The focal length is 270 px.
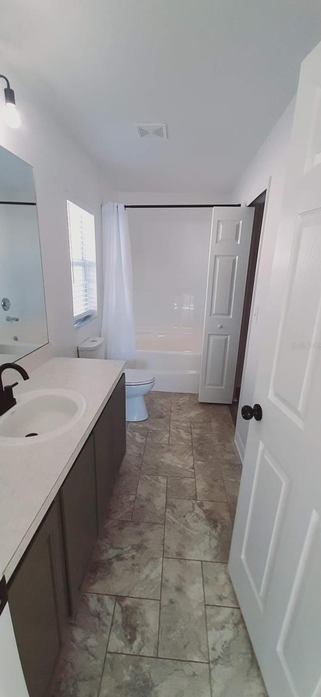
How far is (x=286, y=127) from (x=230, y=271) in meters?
1.21

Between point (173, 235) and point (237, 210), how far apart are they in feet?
4.68

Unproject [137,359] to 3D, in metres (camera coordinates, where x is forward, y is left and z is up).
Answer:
(3.26, 0.28, -0.14)

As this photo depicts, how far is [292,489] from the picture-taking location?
0.81 m

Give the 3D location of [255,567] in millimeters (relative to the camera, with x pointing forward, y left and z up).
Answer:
(1059, -373, -864)

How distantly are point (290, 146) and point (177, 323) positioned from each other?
3186 mm

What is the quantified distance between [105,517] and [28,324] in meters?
1.21

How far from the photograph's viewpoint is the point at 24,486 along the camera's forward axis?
79 centimetres

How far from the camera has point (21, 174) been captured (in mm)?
1378

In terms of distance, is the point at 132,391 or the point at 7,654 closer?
the point at 7,654

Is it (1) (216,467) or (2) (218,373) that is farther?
(2) (218,373)

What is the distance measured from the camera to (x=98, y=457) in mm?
1298

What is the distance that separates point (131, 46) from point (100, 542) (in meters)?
2.41

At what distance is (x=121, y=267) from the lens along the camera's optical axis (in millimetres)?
2906

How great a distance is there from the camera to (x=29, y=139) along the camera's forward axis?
142 cm

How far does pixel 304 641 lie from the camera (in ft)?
2.41

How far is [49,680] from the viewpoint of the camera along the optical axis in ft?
2.82

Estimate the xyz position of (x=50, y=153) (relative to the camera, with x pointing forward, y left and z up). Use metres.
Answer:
(1.66, 0.70, 1.23)

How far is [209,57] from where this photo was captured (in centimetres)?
118

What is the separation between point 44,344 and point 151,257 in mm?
2547

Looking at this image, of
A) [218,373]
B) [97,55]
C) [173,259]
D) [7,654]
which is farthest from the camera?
[173,259]

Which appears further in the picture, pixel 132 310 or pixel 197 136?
pixel 132 310

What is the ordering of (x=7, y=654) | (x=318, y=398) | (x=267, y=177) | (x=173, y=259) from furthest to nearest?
(x=173, y=259)
(x=267, y=177)
(x=318, y=398)
(x=7, y=654)
